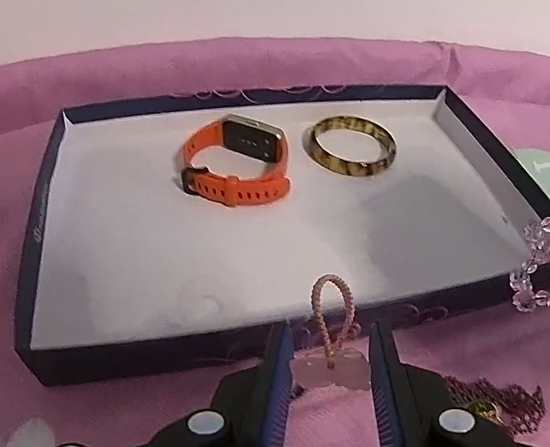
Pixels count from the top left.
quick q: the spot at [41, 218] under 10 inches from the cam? yes
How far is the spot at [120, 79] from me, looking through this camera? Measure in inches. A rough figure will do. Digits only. 13
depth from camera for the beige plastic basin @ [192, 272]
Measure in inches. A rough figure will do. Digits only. not found
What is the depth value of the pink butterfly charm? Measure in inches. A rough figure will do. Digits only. 5
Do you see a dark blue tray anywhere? yes
